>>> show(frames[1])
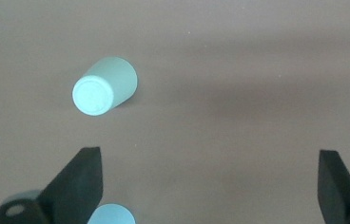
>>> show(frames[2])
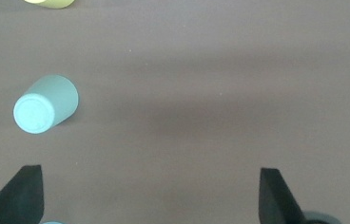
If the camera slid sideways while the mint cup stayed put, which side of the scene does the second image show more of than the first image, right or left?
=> Right.
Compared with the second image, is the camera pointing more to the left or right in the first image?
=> Left.
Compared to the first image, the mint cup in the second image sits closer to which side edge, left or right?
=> Left.
